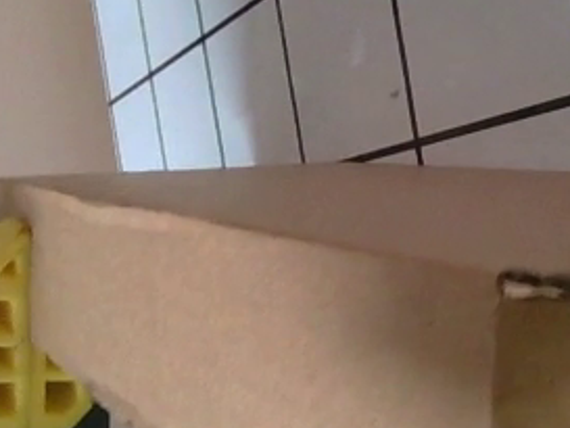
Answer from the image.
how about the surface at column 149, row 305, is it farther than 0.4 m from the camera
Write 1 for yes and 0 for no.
0
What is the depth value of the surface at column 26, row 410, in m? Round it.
0.25 m
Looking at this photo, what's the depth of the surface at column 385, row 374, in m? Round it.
0.10 m
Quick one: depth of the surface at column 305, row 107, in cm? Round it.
43 cm
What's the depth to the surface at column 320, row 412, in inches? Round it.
4 in
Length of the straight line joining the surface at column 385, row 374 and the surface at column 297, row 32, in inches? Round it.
14 in
